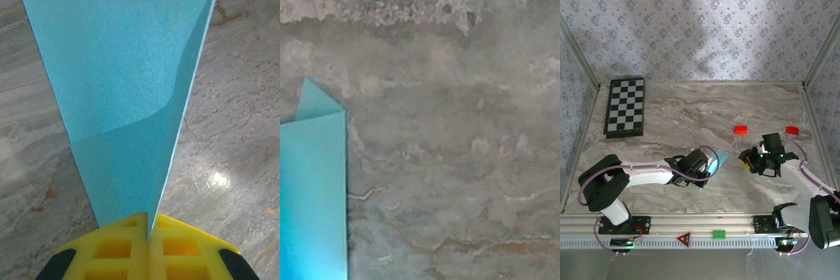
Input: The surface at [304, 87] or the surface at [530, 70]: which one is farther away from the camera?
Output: The surface at [304, 87]
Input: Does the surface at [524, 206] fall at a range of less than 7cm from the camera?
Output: No
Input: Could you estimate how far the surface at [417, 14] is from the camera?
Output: 13.6cm
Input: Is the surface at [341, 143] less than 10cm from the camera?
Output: No
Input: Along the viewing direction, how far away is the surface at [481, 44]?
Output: 12.8cm
